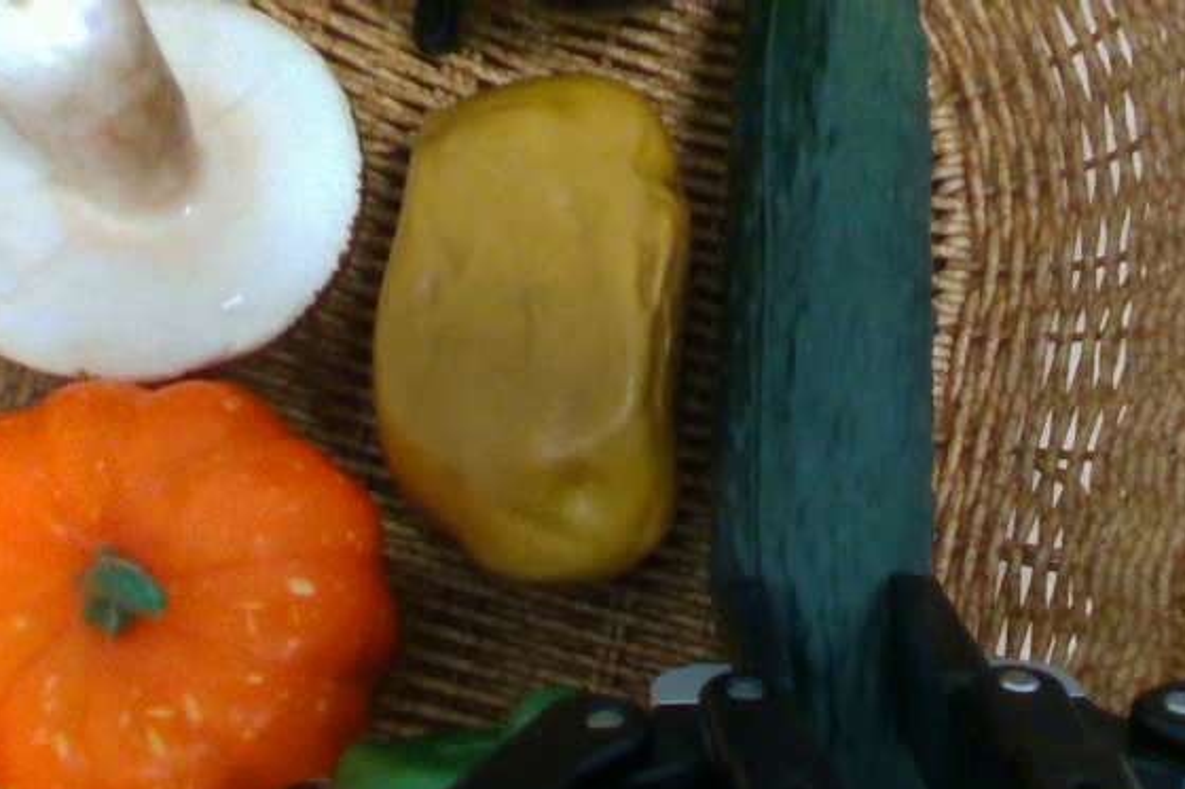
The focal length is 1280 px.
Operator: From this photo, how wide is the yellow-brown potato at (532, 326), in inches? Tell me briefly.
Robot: Approximately 2 inches.
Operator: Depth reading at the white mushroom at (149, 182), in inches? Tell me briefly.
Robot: 9 inches.
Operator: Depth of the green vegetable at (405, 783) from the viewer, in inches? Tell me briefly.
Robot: 8 inches.
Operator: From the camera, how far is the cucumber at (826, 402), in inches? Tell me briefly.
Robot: Approximately 8 inches.
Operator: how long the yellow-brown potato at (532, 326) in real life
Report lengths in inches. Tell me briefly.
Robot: Somewhere around 3 inches.
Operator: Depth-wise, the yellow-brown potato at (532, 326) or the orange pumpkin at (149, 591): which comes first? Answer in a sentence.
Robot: It looks like the orange pumpkin is nearer.
